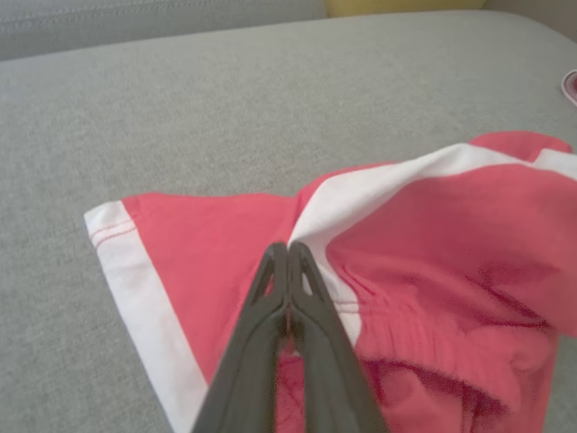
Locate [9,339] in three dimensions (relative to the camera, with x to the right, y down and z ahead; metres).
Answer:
(-0.113, 0.050, 0.129)

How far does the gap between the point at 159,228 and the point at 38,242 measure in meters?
0.058

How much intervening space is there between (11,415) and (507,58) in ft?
1.627

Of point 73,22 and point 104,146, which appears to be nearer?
point 104,146

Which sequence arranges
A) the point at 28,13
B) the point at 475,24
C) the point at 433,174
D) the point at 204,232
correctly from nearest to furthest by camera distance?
the point at 433,174 → the point at 204,232 → the point at 28,13 → the point at 475,24

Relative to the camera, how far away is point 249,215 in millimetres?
161

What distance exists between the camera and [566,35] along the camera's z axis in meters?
0.568

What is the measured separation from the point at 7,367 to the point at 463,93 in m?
0.356

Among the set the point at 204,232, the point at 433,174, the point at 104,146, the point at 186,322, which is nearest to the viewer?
the point at 433,174

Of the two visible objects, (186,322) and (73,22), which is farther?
(73,22)

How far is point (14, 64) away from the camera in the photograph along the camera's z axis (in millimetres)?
236

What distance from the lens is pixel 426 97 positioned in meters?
0.278

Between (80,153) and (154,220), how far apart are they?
0.073m

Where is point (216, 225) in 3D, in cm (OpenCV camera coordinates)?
(-3.4, 0.4, 15.9)

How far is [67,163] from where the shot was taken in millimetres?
182

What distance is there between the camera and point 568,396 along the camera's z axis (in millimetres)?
166

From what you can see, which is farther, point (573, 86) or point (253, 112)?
point (573, 86)

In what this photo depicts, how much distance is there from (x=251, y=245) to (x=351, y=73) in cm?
19.9

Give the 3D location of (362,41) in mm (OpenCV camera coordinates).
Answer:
(71, -169, 323)

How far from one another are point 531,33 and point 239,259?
0.551 meters

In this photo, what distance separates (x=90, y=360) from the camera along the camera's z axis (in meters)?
0.131

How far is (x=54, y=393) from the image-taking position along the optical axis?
0.402 ft

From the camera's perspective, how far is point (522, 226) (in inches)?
4.36
